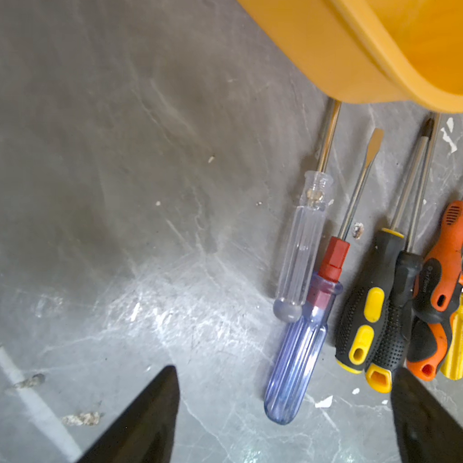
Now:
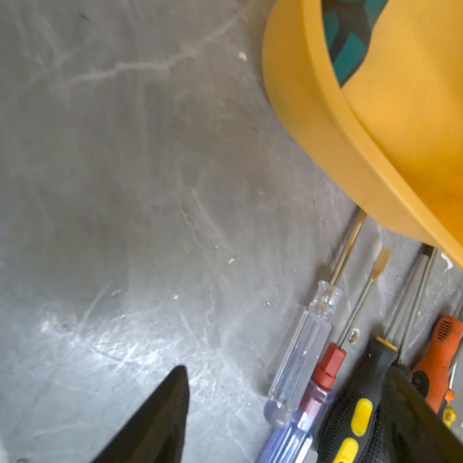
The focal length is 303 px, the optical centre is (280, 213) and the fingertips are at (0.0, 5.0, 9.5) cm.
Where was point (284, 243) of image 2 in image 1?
[266, 136]
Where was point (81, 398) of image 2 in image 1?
[81, 313]
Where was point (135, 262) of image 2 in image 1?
[104, 168]
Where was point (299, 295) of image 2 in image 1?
[290, 190]
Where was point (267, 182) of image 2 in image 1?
[234, 66]
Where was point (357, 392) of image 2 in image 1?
[367, 283]
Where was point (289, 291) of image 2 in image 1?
[281, 188]
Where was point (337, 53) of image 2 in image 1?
out of view
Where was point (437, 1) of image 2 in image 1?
out of view
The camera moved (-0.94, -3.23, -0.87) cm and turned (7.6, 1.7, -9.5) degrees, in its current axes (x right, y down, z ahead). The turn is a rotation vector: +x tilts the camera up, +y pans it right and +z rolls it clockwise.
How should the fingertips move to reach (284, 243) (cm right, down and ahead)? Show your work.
In image 1: (266, 136)
Lens distortion: small, but non-square pixels can throw off triangulation
Depth by eye ~ 16.4 cm
Right of the camera = (x - centre x) * depth / focal length = (284 - 280) * 16.4 / 303 = 0.2 cm
Down from the camera = (y - centre y) * depth / focal length = (243 - 213) * 16.4 / 303 = 1.6 cm
Offset = (right, down, depth) - fingertips = (0.2, 1.6, 16.4) - (0.0, 5.0, 9.5) = (0.2, -3.4, 6.9) cm
Would closing now pinch that exact spot? no
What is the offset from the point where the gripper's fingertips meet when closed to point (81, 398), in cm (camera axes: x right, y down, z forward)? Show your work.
In image 1: (81, 313)
Lens distortion: small
Corrected for the turn = (81, 313) rotated by (-7.6, -1.7, 9.5) degrees = (40, 324)
Parallax in y = 324 - 398 = -74 px
Pixels from centre = 324 - 213 = 111 px
Depth = (focal length * move down - pixels from centre * move ahead) / parallax = (303 * (-3.23) - 111 * (-0.87)) / (-74) = (-978.69 - (-96.57)) / (-74) = -882.12 / (-74) = 11.9 cm
Right of the camera ~ -7.8 cm
Down from the camera ~ 6.8 cm
Offset = (right, down, depth) - fingertips = (-7.8, 6.8, 11.9) - (0.0, 5.0, 9.5) = (-7.8, 1.8, 2.4) cm
Would closing now pinch that exact spot? no
